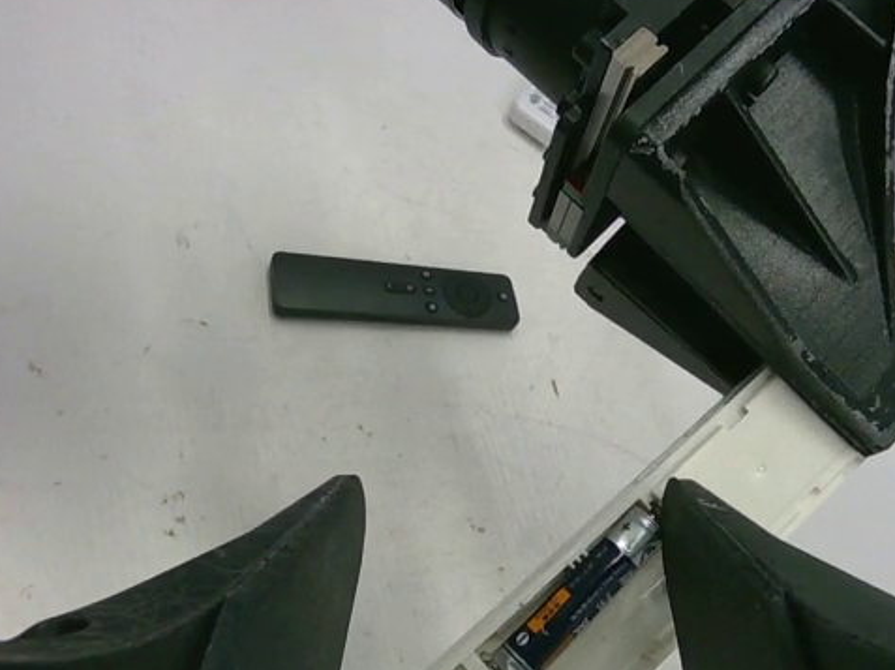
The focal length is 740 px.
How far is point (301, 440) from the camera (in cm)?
38.1
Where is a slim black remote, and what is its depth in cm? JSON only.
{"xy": [308, 286], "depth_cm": 41.1}
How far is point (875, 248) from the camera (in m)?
0.155
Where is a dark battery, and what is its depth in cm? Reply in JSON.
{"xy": [595, 577], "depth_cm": 14.3}
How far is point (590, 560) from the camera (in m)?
0.145
